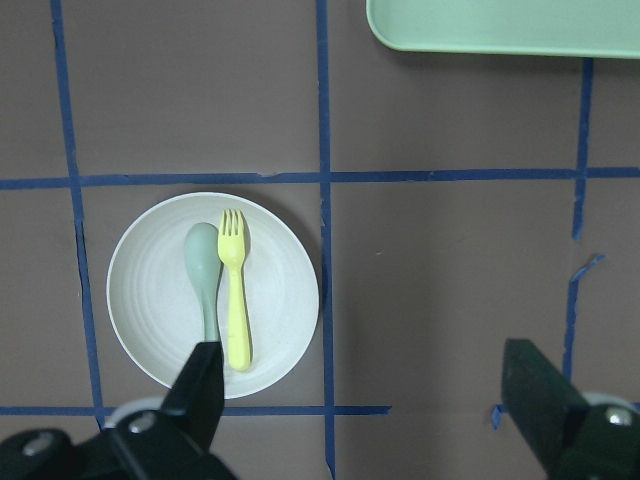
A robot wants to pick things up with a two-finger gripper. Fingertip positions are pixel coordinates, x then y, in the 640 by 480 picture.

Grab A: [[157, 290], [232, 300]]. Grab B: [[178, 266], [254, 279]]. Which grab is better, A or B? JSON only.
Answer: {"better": "B", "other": "too_narrow"}

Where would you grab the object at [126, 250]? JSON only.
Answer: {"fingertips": [[182, 281], [253, 287]]}

